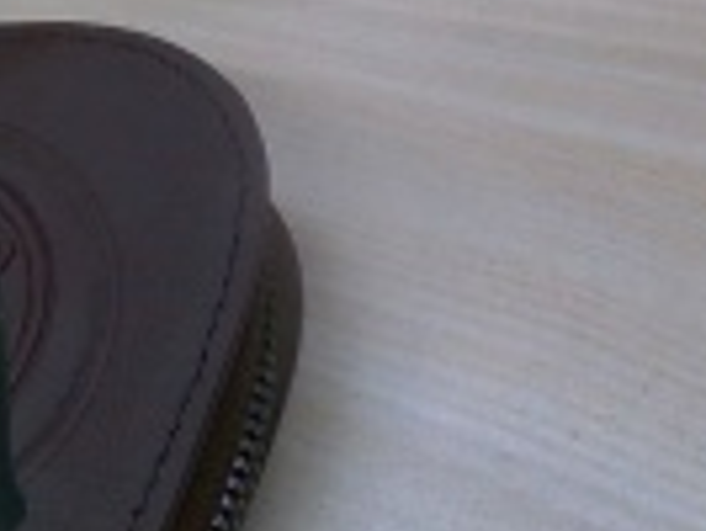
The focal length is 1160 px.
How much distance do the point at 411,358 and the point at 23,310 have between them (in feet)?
0.169

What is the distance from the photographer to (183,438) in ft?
0.425

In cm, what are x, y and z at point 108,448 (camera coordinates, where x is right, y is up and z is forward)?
(-2.8, -2.1, 13.0)

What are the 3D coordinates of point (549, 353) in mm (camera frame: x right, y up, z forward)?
(26, -12, 153)

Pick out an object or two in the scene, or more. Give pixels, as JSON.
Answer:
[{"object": "pouch", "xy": [23, 300]}]

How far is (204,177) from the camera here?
0.146 metres

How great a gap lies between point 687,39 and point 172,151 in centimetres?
8.1

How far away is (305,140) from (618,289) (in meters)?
0.054

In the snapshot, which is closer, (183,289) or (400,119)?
(183,289)

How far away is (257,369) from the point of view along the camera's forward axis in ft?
0.472

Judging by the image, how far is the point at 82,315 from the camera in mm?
138

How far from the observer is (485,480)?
14.6 cm

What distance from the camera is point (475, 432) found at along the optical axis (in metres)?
0.149

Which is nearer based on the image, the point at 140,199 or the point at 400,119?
the point at 140,199

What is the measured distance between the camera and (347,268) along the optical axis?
166 mm

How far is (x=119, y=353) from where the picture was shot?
135 millimetres

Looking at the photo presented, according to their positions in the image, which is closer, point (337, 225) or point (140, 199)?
point (140, 199)

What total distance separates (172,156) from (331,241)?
0.100 feet
